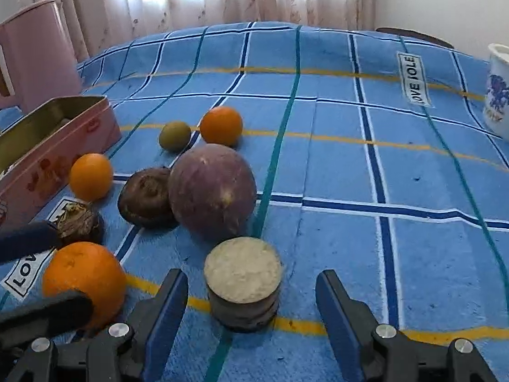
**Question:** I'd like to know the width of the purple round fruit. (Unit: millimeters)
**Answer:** 46 millimetres

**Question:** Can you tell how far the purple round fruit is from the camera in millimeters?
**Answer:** 131 millimetres

